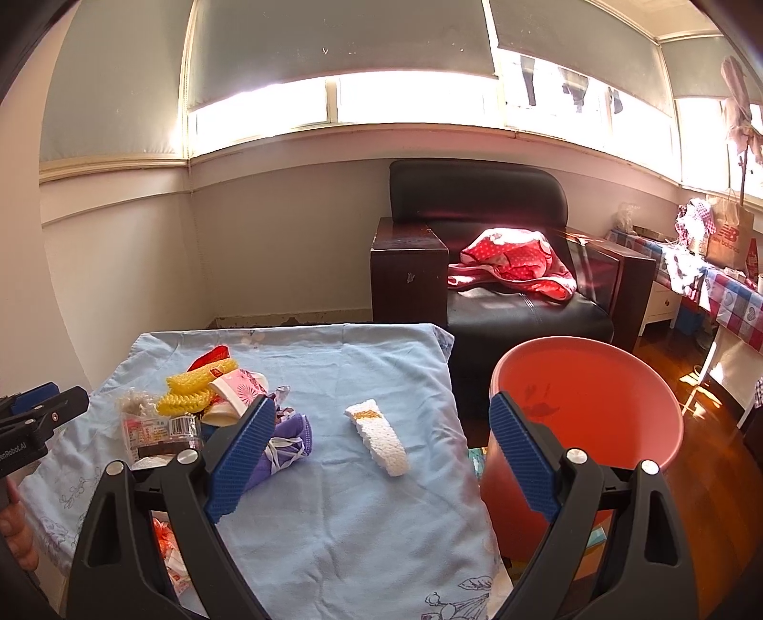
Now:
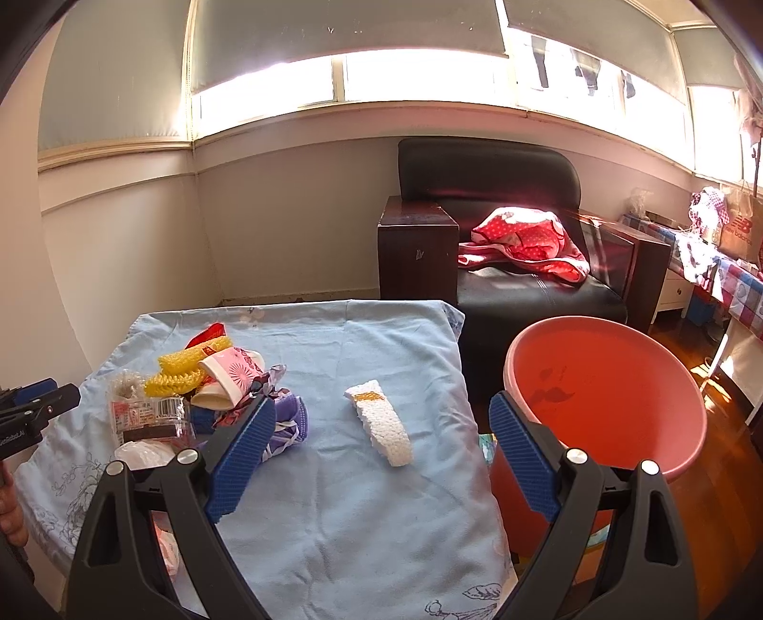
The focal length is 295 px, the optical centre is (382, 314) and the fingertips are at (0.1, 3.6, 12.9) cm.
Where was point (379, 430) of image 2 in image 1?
[378, 444]
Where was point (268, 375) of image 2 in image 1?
[274, 395]
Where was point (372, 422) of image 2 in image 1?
[371, 437]
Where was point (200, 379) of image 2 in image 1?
[209, 399]
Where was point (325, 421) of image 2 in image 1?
[327, 437]
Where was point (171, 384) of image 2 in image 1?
[184, 404]
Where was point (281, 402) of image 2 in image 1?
[287, 420]
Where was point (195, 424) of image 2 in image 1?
[205, 440]
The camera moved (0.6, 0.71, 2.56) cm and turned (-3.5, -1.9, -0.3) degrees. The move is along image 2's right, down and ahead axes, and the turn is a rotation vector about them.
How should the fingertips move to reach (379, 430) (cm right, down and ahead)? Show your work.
Match in image 1: (378, 444)
Lens distortion: small
With the camera's turn undone = (378, 444) rotated by (3.5, 1.9, 0.3) degrees = (387, 423)
Shift in x = 387 − 379 = 8 px, too small to triangulate
Depth by eye ≈ 20.8 cm
Right of the camera ≈ -0.2 cm
Down from the camera ≈ 8.6 cm
From the fingertips = (right, down, depth) − fingertips = (-0.2, 8.6, 20.8) − (0.1, 3.6, 12.9) = (-0.3, 5.0, 7.9) cm
Would closing now pinch that exact spot? no
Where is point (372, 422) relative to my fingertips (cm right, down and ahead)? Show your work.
Match in image 1: (371, 437)
Lens distortion: small
With the camera's turn undone = (371, 437) rotated by (3.5, 1.9, 0.3) degrees = (380, 416)
Shift in x = 380 − 372 = 8 px, too small to triangulate
Depth by eye ≈ 21.6 cm
Right of the camera ≈ -0.8 cm
Down from the camera ≈ 8.3 cm
From the fingertips = (right, down, depth) − fingertips = (-0.8, 8.3, 21.6) − (0.1, 3.6, 12.9) = (-0.9, 4.7, 8.7) cm
Would closing now pinch that exact spot? no
